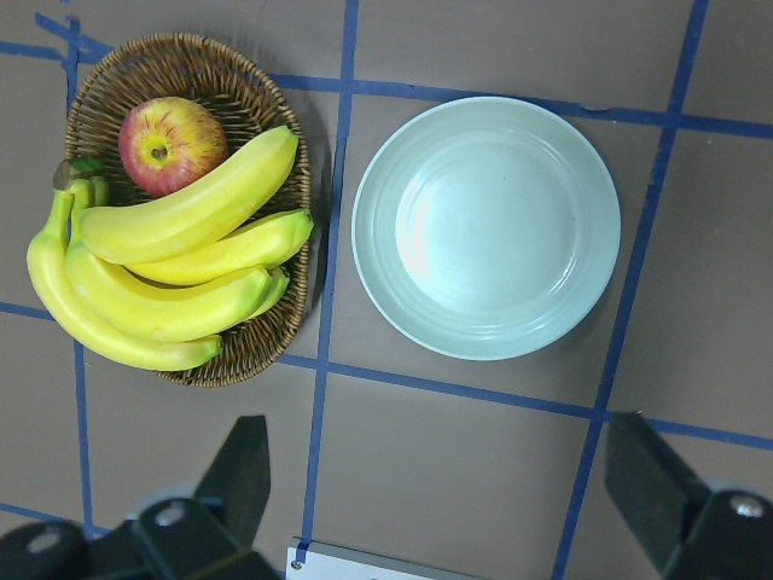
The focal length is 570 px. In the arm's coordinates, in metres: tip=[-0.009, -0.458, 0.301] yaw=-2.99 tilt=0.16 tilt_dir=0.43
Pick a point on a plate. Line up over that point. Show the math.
Plate: pixel (487, 214)
Going straight down, the gripper lands at: (476, 244)
Gap right in the image ≈ 0.008 m
Gap up in the image ≈ 0.023 m
Image right, in the arm's axes = (cos(yaw), sin(yaw)) = (cos(-2.99), sin(-2.99)) = (-0.989, -0.151)
Image up, in the arm's axes = (-sin(yaw), cos(yaw)) = (0.151, -0.989)
Move = gap right × image right + gap up × image up = 0.008 × (-0.989, -0.151) + 0.023 × (0.151, -0.989) = (-0.004, -0.024) m
Target = tip + move = (-0.009, -0.458) + (-0.004, -0.024) = (-0.013, -0.482) m
Distance to move = √((-0.004)² + (-0.024)²) = 0.024 m
Lined up before the move (within 0.02 m)? 0.024 ≥ 0.02, so no
